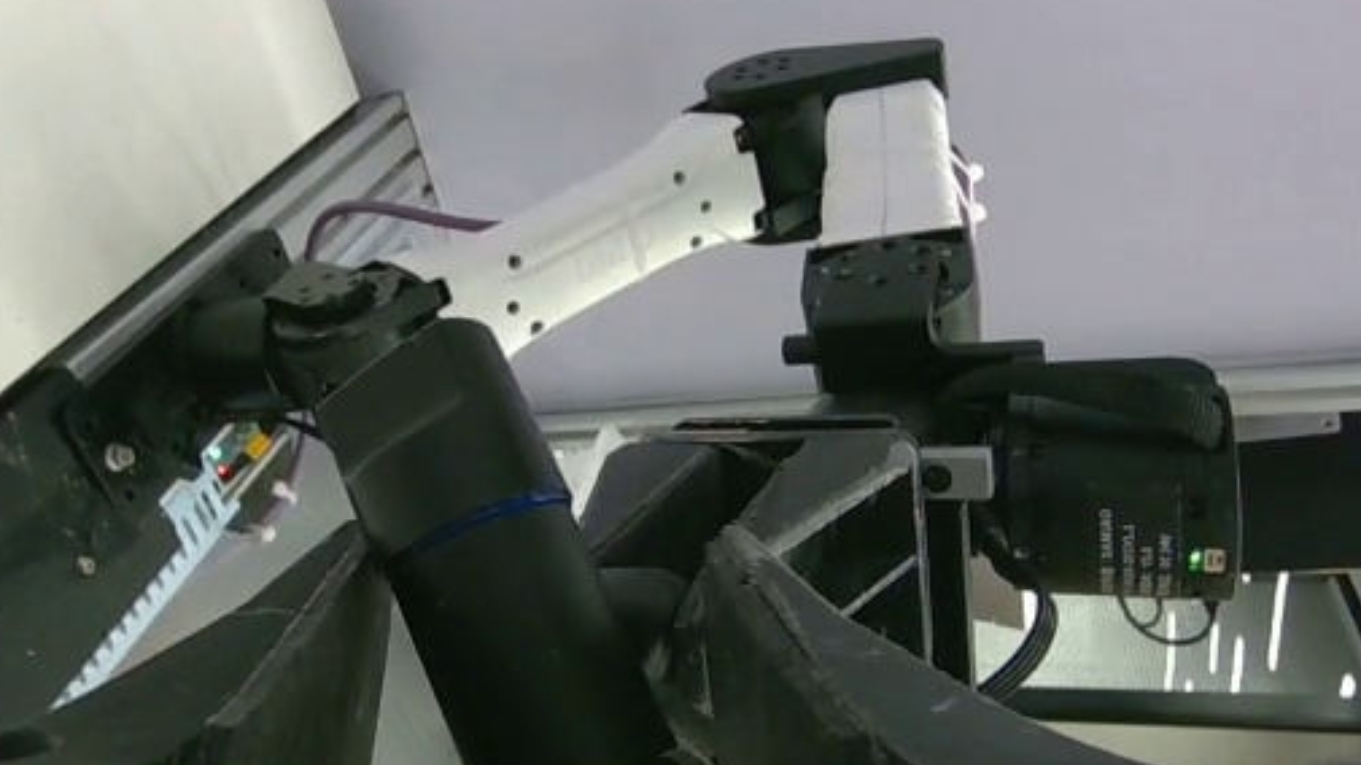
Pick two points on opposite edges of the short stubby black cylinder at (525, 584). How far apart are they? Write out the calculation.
True size ≈ 2.3 cm
Edges: (413, 633), (589, 557)
Apparent size = √((589 − 413)² + (633 − 557)²) = 192 px
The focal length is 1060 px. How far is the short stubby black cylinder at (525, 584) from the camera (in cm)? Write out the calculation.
Distance = focal length × true size / apparent size = 1060 × 2.3 / 192 = 12.7 cm
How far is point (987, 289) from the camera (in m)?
0.736
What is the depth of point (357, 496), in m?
0.133
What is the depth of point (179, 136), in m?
0.568
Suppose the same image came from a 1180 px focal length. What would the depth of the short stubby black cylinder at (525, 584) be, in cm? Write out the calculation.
Distance = focal length × true size / apparent size = 1180 × 2.3 / 192 = 14.1 cm
